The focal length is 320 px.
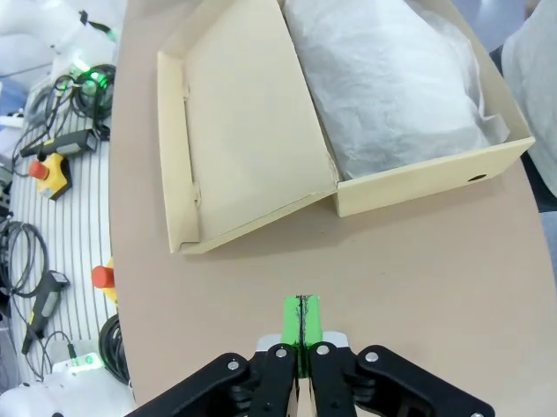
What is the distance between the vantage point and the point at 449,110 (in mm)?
292

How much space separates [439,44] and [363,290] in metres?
0.30

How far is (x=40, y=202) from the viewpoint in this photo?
2.137 feet

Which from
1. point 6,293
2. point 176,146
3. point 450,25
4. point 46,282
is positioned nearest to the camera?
point 450,25

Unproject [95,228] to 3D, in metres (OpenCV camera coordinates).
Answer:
(-0.383, 0.040, 0.593)

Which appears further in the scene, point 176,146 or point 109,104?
point 109,104

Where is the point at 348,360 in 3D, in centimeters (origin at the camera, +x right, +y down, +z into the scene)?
(2.3, 5.1, 9.6)

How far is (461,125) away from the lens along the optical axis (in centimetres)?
28.9

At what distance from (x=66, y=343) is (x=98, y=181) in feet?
1.19

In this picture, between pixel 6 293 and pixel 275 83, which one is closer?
pixel 275 83

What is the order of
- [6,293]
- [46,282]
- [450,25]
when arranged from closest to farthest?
[450,25] → [46,282] → [6,293]

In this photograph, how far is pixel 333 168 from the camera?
267mm

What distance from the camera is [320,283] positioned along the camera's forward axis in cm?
36.1

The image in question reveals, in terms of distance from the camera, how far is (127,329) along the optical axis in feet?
1.31

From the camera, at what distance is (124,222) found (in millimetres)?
439

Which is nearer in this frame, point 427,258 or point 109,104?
point 427,258

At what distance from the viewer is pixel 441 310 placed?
32.3cm

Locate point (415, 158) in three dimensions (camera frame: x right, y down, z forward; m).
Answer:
(0.139, -0.051, 0.302)

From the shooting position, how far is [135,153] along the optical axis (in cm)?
46.5

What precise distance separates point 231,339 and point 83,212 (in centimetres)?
46.9

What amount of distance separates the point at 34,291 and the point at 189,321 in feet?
1.66

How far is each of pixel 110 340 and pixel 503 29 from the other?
241.2 cm

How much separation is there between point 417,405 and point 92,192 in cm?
71.0
